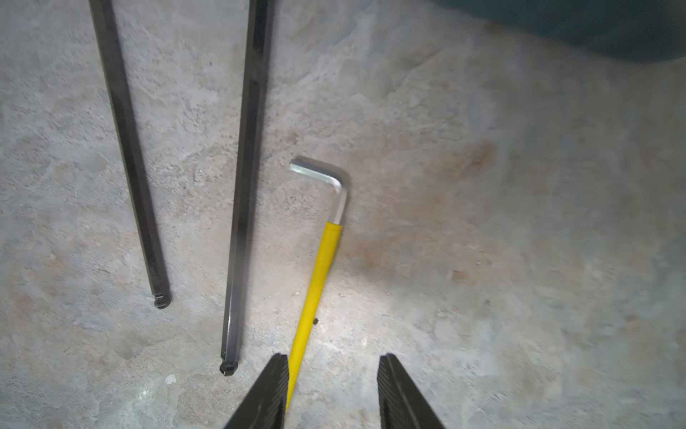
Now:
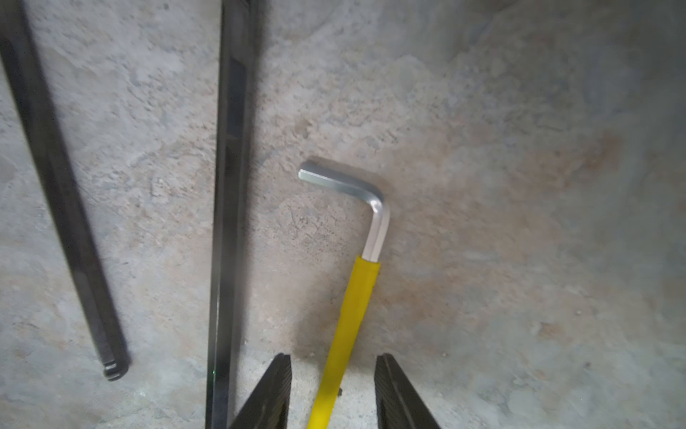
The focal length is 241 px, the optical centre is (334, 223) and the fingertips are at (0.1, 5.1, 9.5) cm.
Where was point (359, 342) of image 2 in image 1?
[329, 284]
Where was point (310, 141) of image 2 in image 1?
[297, 146]
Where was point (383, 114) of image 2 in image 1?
[343, 129]
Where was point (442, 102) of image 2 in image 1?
[380, 122]
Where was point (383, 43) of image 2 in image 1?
[343, 86]
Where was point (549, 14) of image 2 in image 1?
[443, 70]
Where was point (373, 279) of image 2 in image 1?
[336, 235]
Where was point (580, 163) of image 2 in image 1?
[470, 161]
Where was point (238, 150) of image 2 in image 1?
[252, 151]
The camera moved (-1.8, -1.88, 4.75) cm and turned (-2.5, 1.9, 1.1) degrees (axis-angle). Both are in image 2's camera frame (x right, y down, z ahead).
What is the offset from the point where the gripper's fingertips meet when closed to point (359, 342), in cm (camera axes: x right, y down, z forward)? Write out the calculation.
Match in image 1: (329, 284)
Lens distortion: small
Without the rotation = (329, 284) rotated by (2.5, -1.9, -1.1) degrees = (322, 273)
Disparity in y = 273 - 342 = -69 px
Pixels from centre = 273 - 223 = 50 px
Depth = (focal length * move down - pixels from centre * move ahead) / disparity = (241 * (-1.88) - 50 * 4.75) / (-69) = (-453.08 - 237.5) / (-69) = -690.58 / (-69) = 10.0 cm
Right of the camera ≈ 1.0 cm
Down from the camera ≈ 4.6 cm
Offset = (right, down, depth) - fingertips = (1.0, 4.6, 10.0) - (0.1, 5.1, 9.5) = (0.9, -0.5, 0.5) cm
Between the fingers? maybe
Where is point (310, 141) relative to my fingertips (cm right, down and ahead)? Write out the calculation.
Match in image 1: (297, 146)
Lens distortion: small
Without the rotation = (297, 146) rotated by (2.5, -1.9, -1.1) degrees = (287, 135)
Disparity in x = 287 - 310 = -23 px
Pixels from centre = 287 - 334 = -47 px
Depth = (focal length * move right - pixels from centre * move ahead) / disparity = (241 * (-1.8) - (-47) * 4.75) / (-23) = (-433.8 - (-223.25)) / (-23) = -210.55 / (-23) = 9.2 cm
Right of the camera ≈ -0.9 cm
Down from the camera ≈ -2.9 cm
Offset = (right, down, depth) - fingertips = (-0.9, -2.9, 9.2) - (0.1, 5.1, 9.5) = (-1.0, -8.0, -0.3) cm
Between the fingers? no
